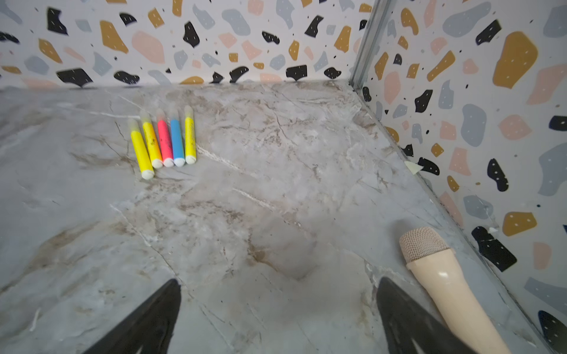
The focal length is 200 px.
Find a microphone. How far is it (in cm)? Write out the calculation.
Location: (432, 262)
Endpoints: (437, 307), (468, 286)
Span in pixels = sqrt((468 - 437)^2 + (307 - 286)^2) = 37 px
Real span: about 3.5 cm
Distance = focal length * real span / span in pixels = 200 * 3.5 / 37 = 18.9 cm
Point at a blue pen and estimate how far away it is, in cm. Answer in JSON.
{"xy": [174, 114], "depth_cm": 37.3}
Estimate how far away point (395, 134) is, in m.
0.453
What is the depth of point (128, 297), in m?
0.203
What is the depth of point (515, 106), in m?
0.256
